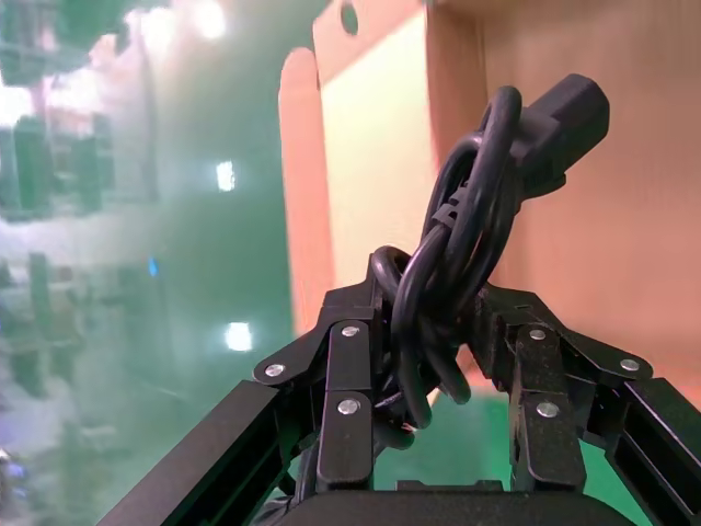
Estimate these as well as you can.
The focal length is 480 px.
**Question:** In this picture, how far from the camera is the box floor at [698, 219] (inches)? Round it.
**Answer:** 9

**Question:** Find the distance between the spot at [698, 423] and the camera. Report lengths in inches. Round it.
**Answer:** 3

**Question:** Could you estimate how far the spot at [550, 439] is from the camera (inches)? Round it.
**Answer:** 3

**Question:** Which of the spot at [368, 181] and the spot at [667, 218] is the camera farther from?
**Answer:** spot at [368, 181]

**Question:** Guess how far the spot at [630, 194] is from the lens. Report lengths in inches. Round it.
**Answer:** 10

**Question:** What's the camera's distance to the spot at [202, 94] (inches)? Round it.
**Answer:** 22

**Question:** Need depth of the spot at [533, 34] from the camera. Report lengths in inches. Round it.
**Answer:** 11

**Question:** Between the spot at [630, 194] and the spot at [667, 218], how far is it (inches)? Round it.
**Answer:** 1

